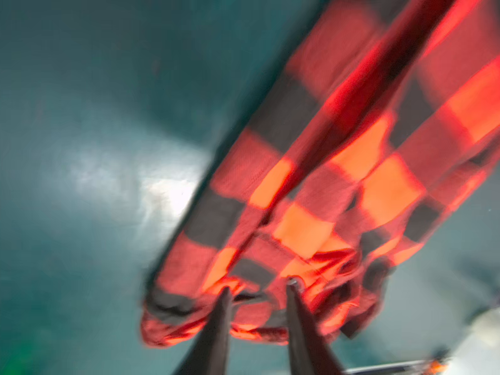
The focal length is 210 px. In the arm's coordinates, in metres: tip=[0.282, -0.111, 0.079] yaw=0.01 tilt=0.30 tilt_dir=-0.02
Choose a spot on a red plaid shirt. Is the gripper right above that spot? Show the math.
Red plaid shirt: at (335, 194)
Where the gripper would land: (231, 222)
Offset right in the image ~ 0.071 m
Offset up in the image ~ 0.015 m
Image right, in the arm's axes = (cos(yaw), sin(yaw)) = (cos(0.01), sin(0.01)) = (1.000, 0.010)
Image up, in the arm's axes = (-sin(yaw), cos(yaw)) = (-0.010, 1.000)
Move = offset right * image right + offset up * image up = 0.071 * (1.000, 0.010) + 0.015 * (-0.010, 1.000) = (0.071, 0.016) m
New position = tip + move = (0.282, -0.111) + (0.071, 0.016) = (0.353, -0.095) m
Length of the move = sqrt(0.071**2 + 0.016**2) = 0.073 m
Lined up (within 0.02 m)? 0.073 >= 0.02, so no
